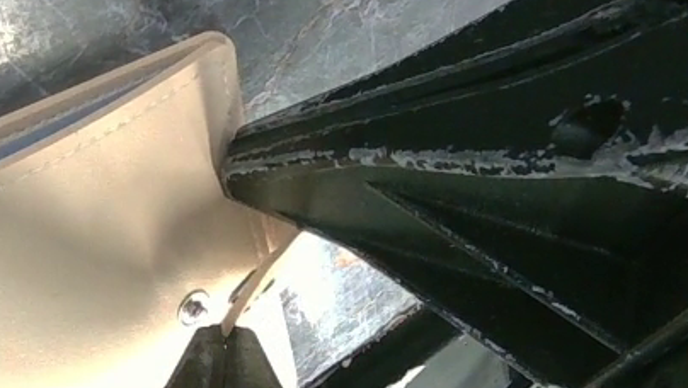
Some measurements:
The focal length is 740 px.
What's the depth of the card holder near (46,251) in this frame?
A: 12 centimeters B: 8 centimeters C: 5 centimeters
A: 12 centimeters
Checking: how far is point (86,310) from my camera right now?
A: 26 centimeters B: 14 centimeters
B: 14 centimeters
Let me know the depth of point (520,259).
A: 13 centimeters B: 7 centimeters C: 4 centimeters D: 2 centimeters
A: 13 centimeters
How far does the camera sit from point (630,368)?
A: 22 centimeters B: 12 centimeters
B: 12 centimeters
